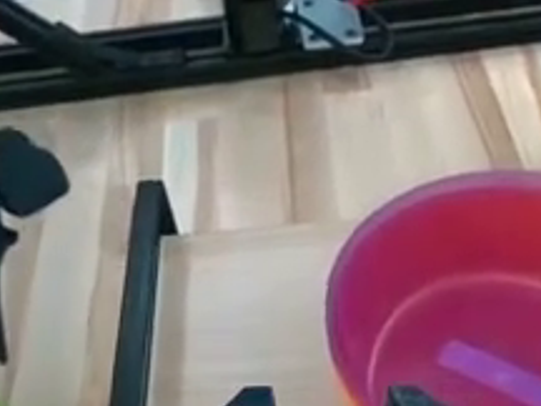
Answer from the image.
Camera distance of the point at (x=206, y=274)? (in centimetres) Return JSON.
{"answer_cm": 35.5}

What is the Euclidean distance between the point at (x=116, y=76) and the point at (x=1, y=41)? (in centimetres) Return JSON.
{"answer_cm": 16.1}

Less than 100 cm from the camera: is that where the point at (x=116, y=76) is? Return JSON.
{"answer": true}

